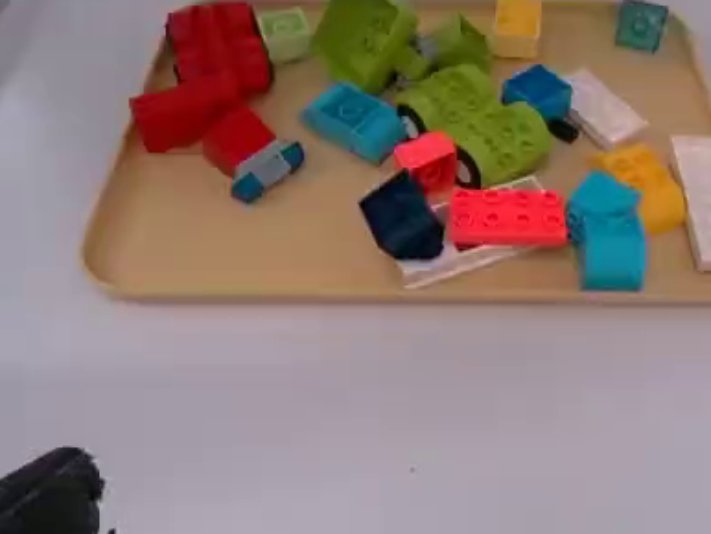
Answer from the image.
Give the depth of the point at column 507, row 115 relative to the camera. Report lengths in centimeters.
43.1
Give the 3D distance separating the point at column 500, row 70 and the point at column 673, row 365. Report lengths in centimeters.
24.1
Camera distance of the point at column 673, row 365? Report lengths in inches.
14.1
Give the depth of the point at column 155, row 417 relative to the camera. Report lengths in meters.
0.367
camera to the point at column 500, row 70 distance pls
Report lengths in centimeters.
49.3
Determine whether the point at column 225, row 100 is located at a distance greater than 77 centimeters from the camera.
Nope.
